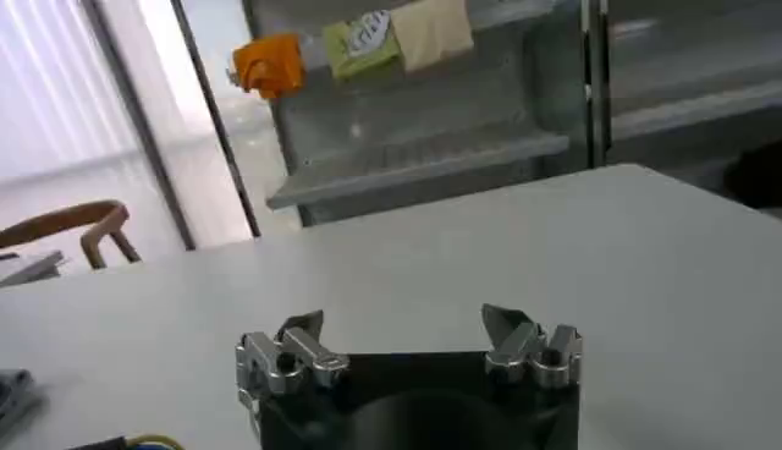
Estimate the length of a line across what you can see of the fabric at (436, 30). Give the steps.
True span ≈ 18.6 cm
Edge pixels: (398, 41), (468, 22)
Span in the image = √((468 - 398)² + (41 - 22)²) = 73 px
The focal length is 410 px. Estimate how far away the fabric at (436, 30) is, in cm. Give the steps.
Distance from the camera = focal length · true span / span in the image = 410 · 18.6 / 73 = 104.5 cm
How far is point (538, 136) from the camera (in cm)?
121.0
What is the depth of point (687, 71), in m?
1.391
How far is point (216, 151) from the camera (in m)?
1.805
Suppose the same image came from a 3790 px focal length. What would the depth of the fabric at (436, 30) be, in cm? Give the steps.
Distance from the camera = focal length · true span / span in the image = 3790 · 18.6 / 73 = 965.7 cm
